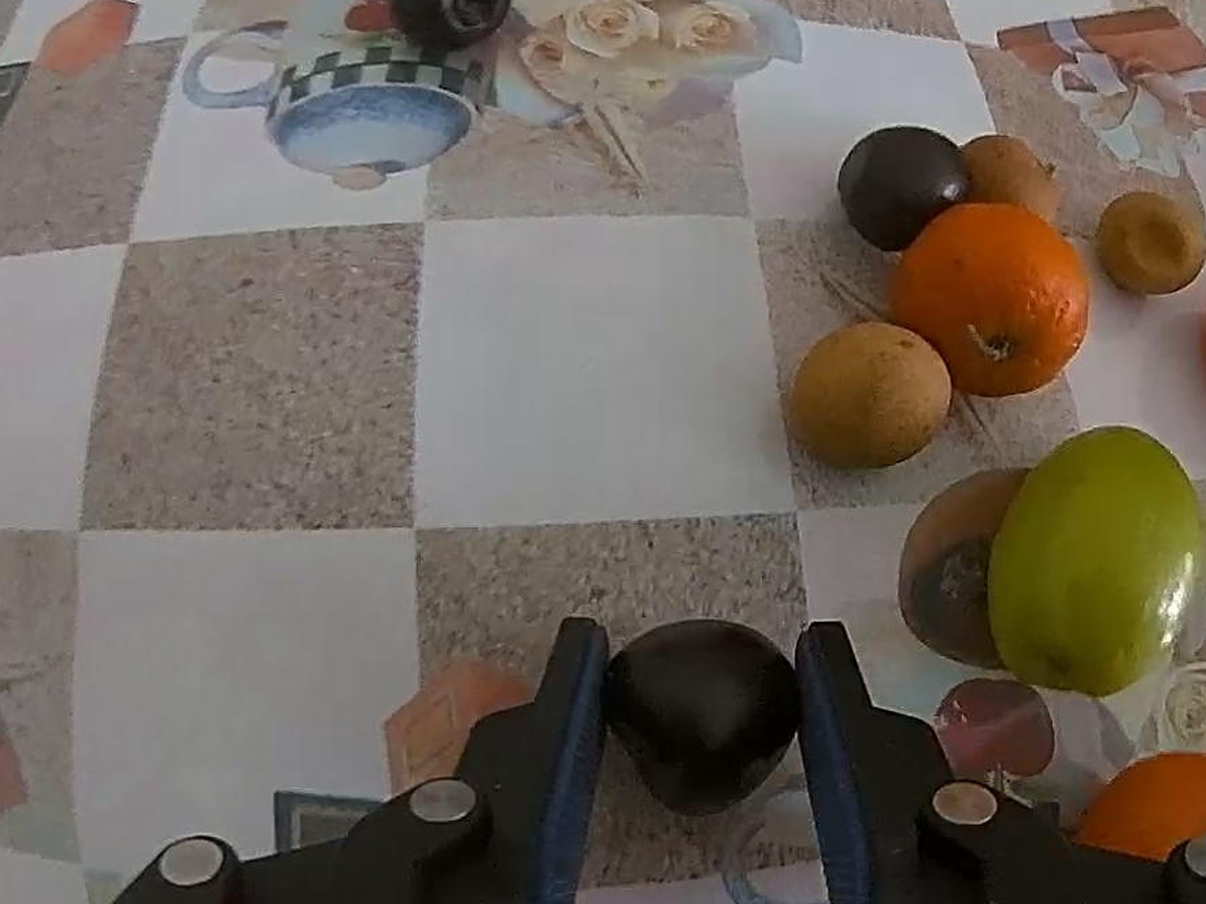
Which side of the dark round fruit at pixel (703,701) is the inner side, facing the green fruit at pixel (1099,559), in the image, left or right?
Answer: Right
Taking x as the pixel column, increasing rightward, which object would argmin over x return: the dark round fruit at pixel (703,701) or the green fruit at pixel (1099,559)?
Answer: The dark round fruit
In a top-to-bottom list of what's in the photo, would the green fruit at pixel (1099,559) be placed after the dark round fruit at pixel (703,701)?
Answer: No
